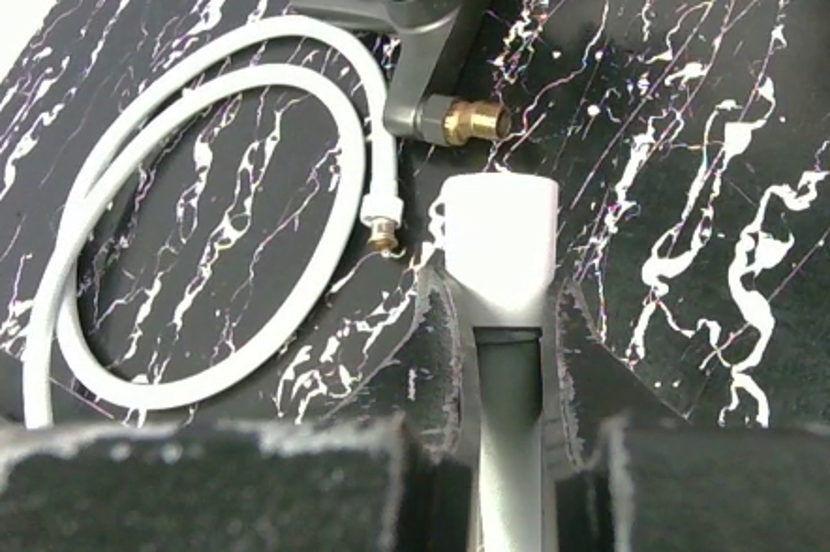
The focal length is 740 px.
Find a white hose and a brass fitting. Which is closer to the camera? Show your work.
White hose: at (132, 139), depth: about 56.1 cm
Brass fitting: at (483, 121), depth: about 40.3 cm
Compare the depths: 40.3 < 56.1
Closer: brass fitting
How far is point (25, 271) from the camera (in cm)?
54.3
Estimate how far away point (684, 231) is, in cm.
35.0
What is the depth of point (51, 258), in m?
0.538
